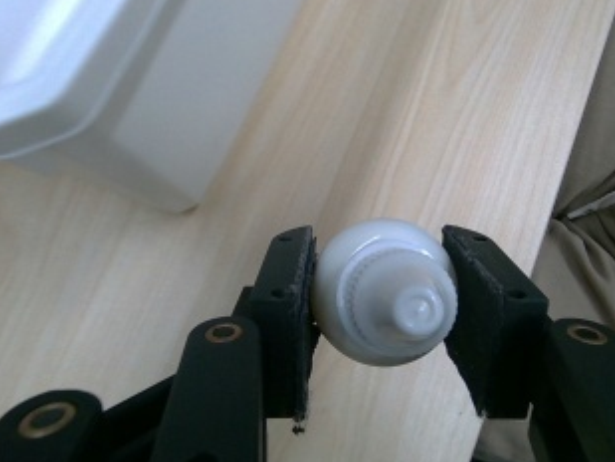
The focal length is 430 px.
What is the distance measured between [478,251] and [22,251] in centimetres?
21.3

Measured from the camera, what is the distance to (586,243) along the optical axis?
0.321 m

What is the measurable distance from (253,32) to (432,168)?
0.105 metres

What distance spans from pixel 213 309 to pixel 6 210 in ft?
0.366

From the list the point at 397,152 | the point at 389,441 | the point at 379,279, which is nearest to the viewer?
the point at 379,279

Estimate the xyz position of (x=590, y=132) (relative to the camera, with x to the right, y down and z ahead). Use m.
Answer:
(0.228, -0.079, 0.330)

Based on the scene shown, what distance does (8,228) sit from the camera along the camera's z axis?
21.7 centimetres

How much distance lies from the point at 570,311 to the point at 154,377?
0.858ft

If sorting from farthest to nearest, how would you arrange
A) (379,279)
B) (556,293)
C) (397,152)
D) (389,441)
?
(556,293) → (397,152) → (389,441) → (379,279)

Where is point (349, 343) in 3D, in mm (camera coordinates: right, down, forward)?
(8, 22, 83)

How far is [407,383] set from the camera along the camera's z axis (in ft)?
0.654

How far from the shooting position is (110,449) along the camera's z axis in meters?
0.062

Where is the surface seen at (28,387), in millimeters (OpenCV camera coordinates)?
(-126, 71, 205)

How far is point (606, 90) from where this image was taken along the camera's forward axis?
31.9cm

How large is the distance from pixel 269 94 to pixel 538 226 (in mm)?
152

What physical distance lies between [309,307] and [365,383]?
0.126 meters

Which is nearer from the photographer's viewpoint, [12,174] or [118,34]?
[118,34]

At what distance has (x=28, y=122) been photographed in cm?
8.6

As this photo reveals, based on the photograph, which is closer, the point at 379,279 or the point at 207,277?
the point at 379,279

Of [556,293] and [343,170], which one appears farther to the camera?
[556,293]

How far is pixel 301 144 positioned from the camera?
0.716 feet

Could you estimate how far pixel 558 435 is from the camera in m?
0.063

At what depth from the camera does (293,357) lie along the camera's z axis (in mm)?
76
